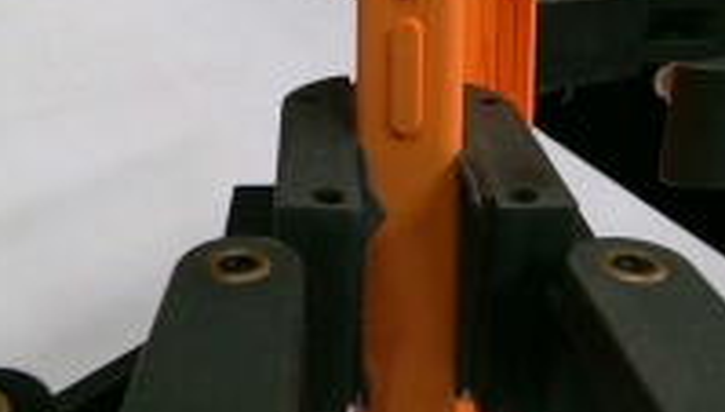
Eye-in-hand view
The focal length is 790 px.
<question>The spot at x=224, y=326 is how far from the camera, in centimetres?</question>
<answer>roughly 6.6 cm</answer>
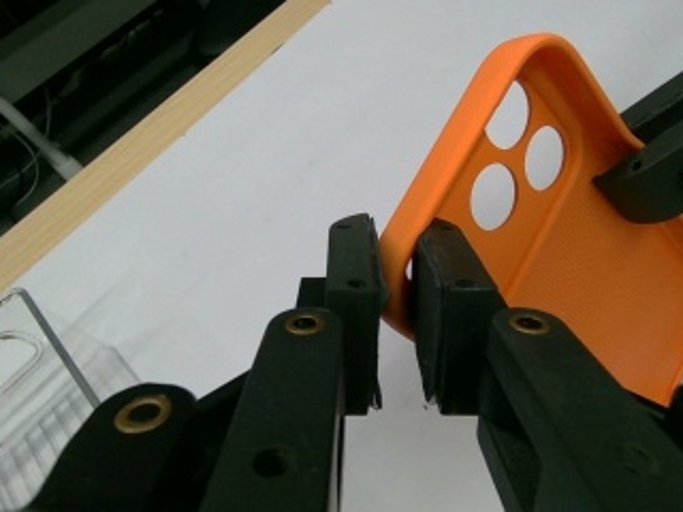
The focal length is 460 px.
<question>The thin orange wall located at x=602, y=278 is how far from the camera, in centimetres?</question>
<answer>roughly 13.8 cm</answer>
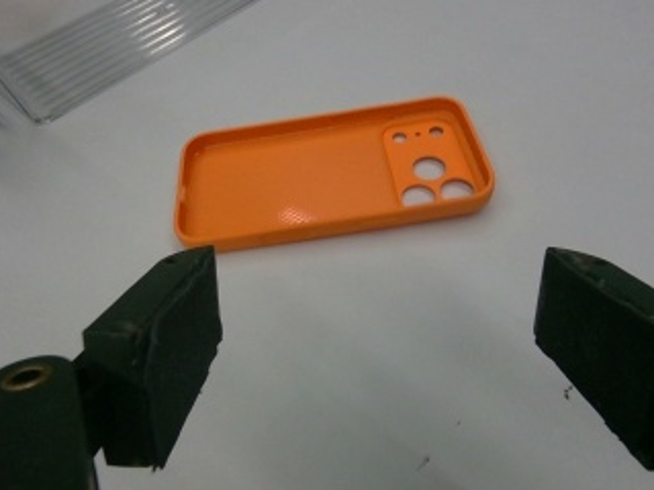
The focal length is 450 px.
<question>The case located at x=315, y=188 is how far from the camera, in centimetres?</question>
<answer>roughly 22.8 cm</answer>
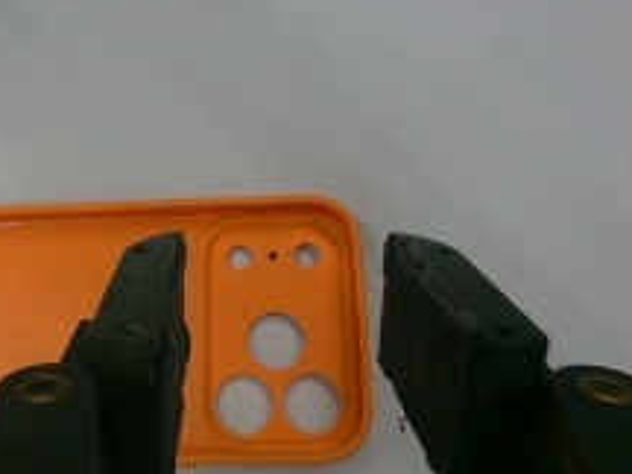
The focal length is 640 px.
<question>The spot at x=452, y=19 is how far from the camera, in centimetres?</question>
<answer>roughly 22.8 cm</answer>
